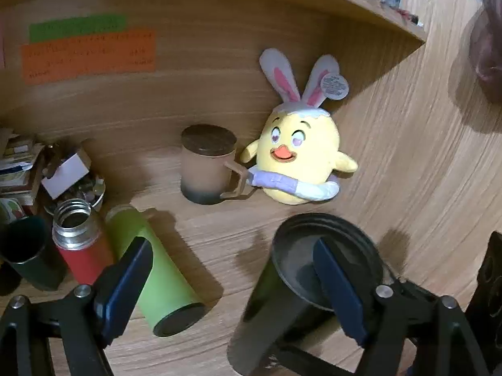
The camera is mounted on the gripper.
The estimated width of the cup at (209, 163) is 0.096 meters.
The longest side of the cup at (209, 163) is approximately 0.136 meters.
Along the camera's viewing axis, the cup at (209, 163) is 0.382 meters out.
